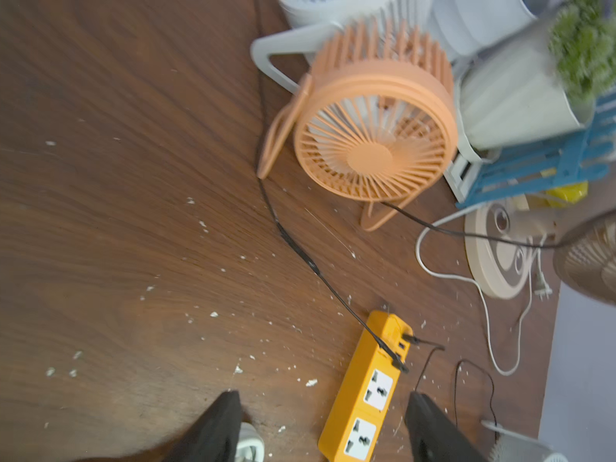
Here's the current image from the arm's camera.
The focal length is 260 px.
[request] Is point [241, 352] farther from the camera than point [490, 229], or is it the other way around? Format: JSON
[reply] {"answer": "point [490, 229]"}
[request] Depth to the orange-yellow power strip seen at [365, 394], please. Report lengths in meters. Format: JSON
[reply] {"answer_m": 0.264}
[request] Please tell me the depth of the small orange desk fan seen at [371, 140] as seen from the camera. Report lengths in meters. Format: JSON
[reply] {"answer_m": 0.208}
